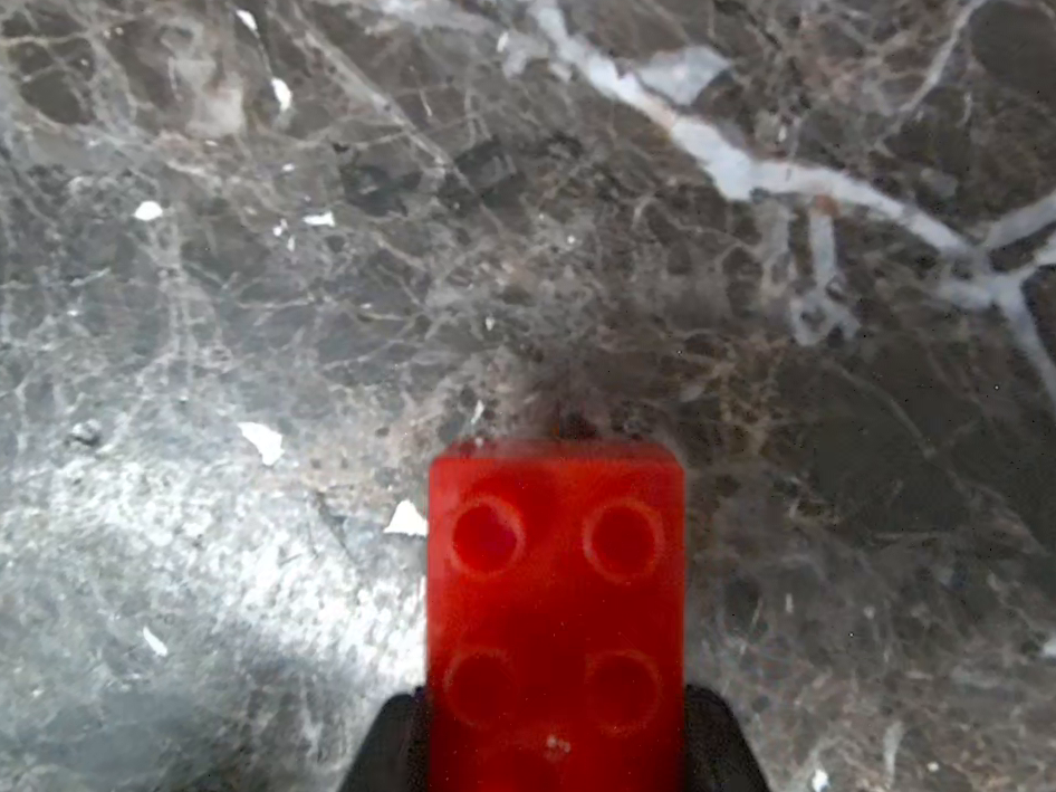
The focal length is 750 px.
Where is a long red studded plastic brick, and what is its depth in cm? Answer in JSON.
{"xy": [554, 666], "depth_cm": 8.6}
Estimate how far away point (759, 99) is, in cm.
12.0
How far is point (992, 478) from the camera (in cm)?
12.5
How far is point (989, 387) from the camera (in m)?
0.12
